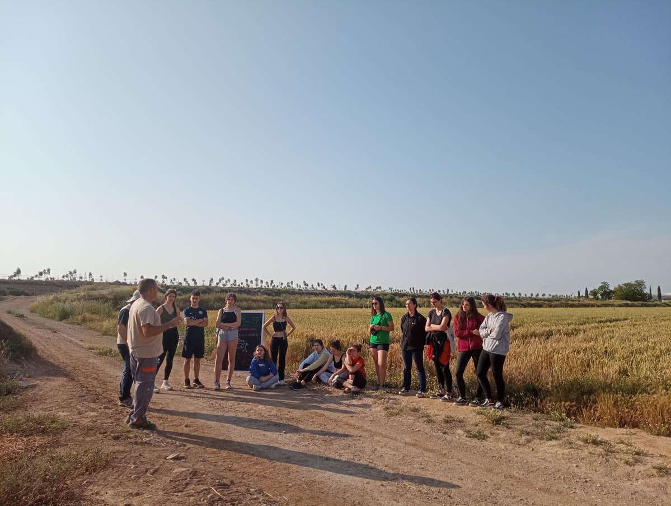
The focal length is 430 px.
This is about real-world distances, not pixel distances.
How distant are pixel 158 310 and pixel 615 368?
9.01 meters

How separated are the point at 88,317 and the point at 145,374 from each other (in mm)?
23057

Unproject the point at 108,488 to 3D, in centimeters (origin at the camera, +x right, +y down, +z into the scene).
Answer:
(-214, 223, 407)

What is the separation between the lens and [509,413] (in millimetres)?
7005

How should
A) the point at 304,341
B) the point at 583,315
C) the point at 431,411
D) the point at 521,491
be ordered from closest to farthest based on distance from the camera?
the point at 521,491 → the point at 431,411 → the point at 304,341 → the point at 583,315

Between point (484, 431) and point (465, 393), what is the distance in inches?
68.8

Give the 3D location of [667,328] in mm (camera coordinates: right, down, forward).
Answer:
(15232, 3486, 19770)

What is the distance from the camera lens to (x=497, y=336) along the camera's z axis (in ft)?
23.8

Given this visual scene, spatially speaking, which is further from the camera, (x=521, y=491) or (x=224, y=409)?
(x=224, y=409)

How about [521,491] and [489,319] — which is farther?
[489,319]

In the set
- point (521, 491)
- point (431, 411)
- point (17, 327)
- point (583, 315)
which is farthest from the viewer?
point (583, 315)

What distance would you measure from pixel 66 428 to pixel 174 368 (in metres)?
6.45

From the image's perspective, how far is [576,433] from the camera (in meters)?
5.99

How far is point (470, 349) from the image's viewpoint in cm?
797

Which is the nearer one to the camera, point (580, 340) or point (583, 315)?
point (580, 340)

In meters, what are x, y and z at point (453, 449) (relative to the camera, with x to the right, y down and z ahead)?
(1.55, 2.58, 5.64)

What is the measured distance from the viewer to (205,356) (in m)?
14.6

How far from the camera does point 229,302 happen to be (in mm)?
9400

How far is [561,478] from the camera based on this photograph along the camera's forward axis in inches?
187

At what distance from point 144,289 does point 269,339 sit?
9.11 metres

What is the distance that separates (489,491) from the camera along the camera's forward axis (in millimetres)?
4424

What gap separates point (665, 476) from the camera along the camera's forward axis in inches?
184

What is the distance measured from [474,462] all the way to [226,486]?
2.91 metres
